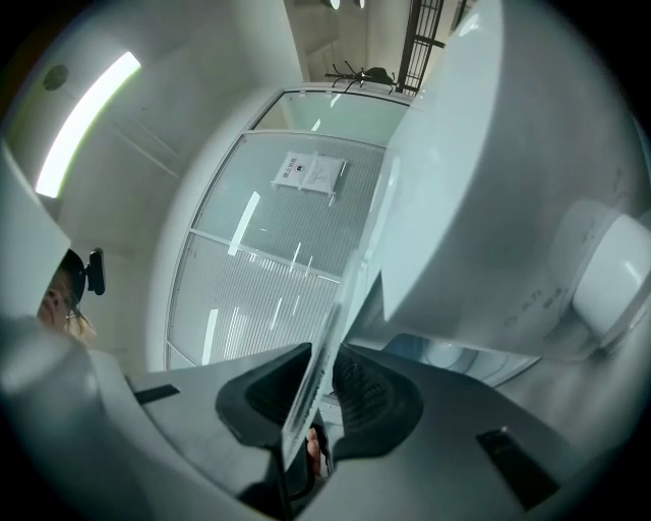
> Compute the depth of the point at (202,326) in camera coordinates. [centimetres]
94.5 centimetres.
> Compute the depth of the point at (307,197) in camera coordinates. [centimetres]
97.6 centimetres.
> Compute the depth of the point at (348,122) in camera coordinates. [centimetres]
104.4 centimetres.
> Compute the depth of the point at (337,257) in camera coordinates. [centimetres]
91.4 centimetres.
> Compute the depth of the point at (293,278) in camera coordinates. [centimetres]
92.0 centimetres.
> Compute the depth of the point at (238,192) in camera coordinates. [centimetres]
104.7 centimetres.
